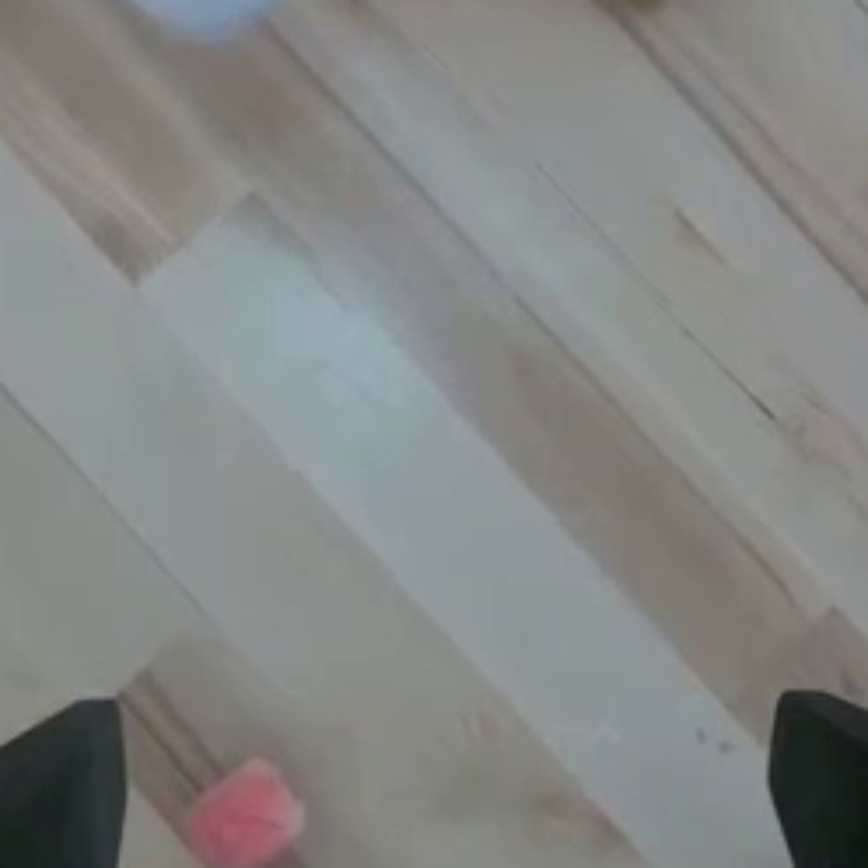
<question>If the camera were level and pointing due south, would the pink fruit seen at column 243, row 827 be toward the west or east?</question>
<answer>east</answer>
<question>Suppose the pink fruit seen at column 243, row 827 gets flicked horizontally so it crosses the whole picture before leaving. Does it go left or right?</question>
<answer>right</answer>
